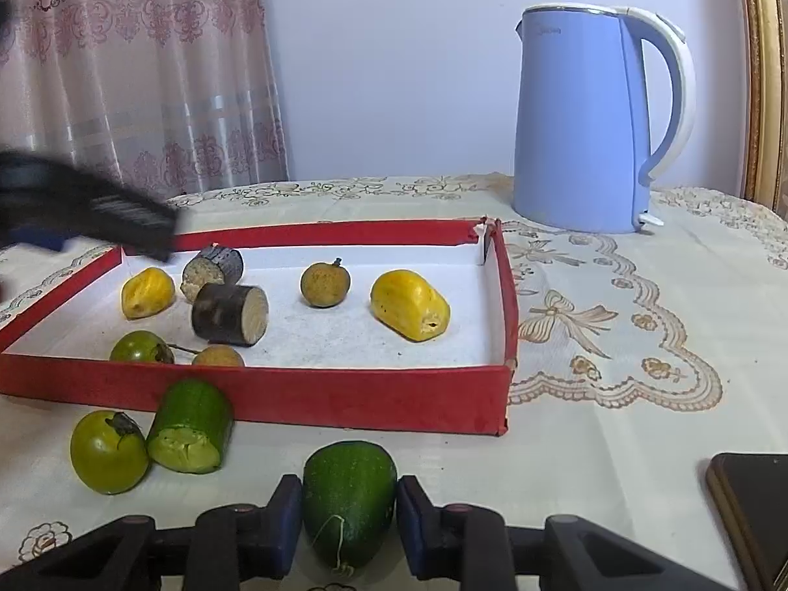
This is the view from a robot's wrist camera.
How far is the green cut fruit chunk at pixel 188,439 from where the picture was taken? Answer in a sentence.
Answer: The estimated depth of the green cut fruit chunk at pixel 188,439 from the camera is 18.6 cm.
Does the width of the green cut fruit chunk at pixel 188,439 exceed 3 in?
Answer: No
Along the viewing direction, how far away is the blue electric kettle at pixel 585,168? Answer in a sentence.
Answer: The blue electric kettle at pixel 585,168 has a depth from the camera of 39.7 cm.
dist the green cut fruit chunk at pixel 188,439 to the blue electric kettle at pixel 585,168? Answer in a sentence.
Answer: As the crow flies, the green cut fruit chunk at pixel 188,439 to the blue electric kettle at pixel 585,168 is 42.1 cm.
